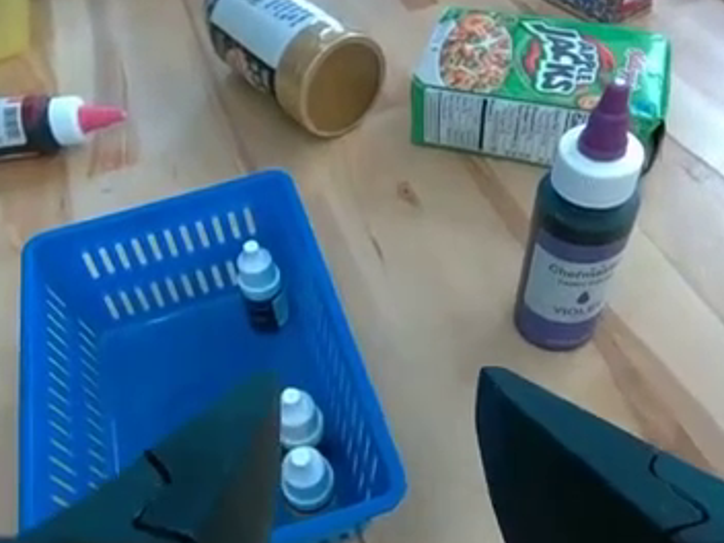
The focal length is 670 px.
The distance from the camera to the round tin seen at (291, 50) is 35 cm.
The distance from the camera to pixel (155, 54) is 46 cm.
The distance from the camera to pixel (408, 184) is 36 cm.
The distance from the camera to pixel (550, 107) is 33 cm.
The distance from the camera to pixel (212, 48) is 41 cm.
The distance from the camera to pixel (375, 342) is 29 cm.
